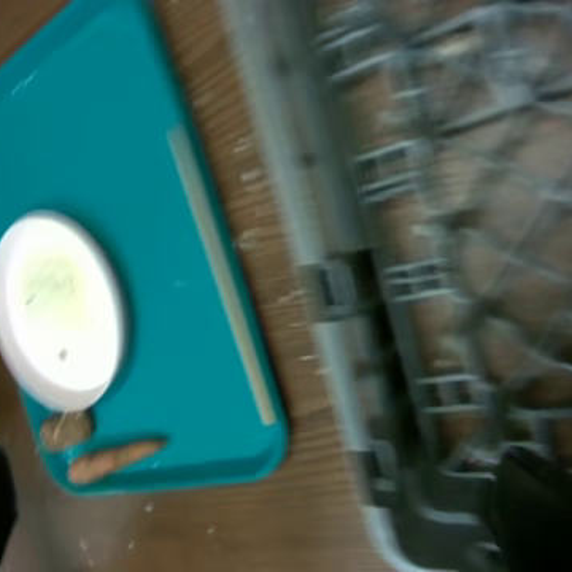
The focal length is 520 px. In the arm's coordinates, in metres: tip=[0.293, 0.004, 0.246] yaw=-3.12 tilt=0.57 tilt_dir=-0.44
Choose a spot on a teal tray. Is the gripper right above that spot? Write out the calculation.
Teal tray: pixel (70, 132)
Going straight down, the gripper lands at: (458, 276)
Error right in the image: about -0.338 m
Error up in the image: about 0.100 m
Image right, in the arm's axes = (cos(yaw), sin(yaw)) = (cos(-3.12), sin(-3.12)) = (-1.000, -0.022)
Image up, in the arm's axes = (-sin(yaw), cos(yaw)) = (0.022, -1.000)
Move = error right * image right + error up * image up = -0.338 * (-1.000, -0.022) + 0.100 * (0.022, -1.000) = (0.340, -0.093) m
Target = tip + move = (0.293, 0.004) + (0.340, -0.093) = (0.633, -0.089) m
Length of the move = sqrt(0.340^2 + (-0.093)^2) = 0.352 m
Lined up (within 0.02 m)? 0.352 >= 0.02, so no
